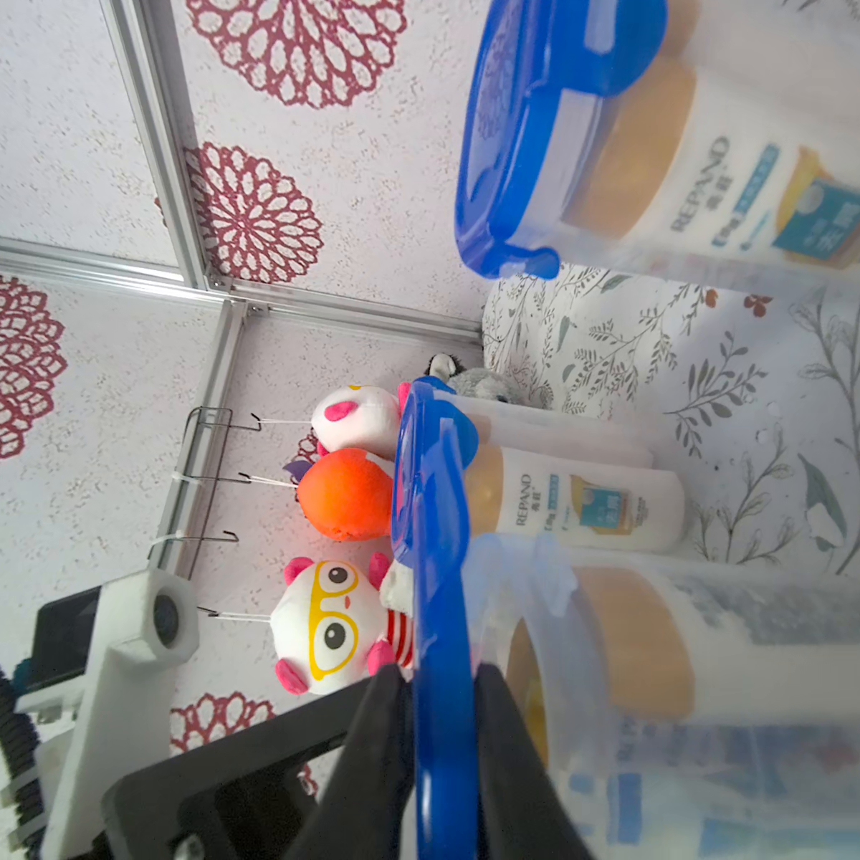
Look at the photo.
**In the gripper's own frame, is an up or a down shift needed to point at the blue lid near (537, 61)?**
up

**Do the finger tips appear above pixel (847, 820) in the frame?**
yes

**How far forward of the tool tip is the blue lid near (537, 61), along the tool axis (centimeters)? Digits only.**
6.6

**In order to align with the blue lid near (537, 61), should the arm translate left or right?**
right

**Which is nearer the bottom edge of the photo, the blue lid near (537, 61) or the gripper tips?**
the gripper tips

